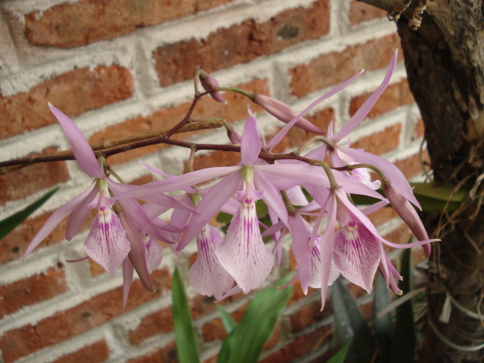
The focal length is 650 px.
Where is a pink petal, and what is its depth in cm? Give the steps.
Pixel: (178, 182)
Opposite edges: (114, 197), (240, 167)
Span in pixels = sqrt((240 - 114)^2 + (197 - 167)^2) = 130 px
Physical span: about 7.3 cm
Depth = focal length * physical span / span in pixels = 650 * 7.3 / 130 = 36.5 cm
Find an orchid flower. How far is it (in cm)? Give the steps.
Pixel: (107, 220)
Opposite edges: (49, 103), (147, 288)
Span in pixels = sqrt((147 - 49)^2 + (288 - 103)^2) = 209 px
Physical span: about 12.6 cm
Depth = focal length * physical span / span in pixels = 650 * 12.6 / 209 = 39.2 cm
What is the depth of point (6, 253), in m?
0.620
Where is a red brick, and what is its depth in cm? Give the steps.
Pixel: (177, 116)
Opposite edges: (89, 141), (268, 90)
Span in pixels = sqrt((268 - 89)^2 + (141 - 90)^2) = 186 px
Physical span: about 18.9 cm
Depth = focal length * physical span / span in pixels = 650 * 18.9 / 186 = 66.0 cm
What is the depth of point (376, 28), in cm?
75.5
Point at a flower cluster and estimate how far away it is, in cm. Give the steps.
Pixel: (239, 200)
Opposite edges: (45, 224), (417, 203)
Span in pixels = sqrt((417 - 45)^2 + (224 - 203)^2) = 373 px
Physical span: about 22.3 cm
Depth = focal length * physical span / span in pixels = 650 * 22.3 / 373 = 38.9 cm
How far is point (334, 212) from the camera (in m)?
0.374
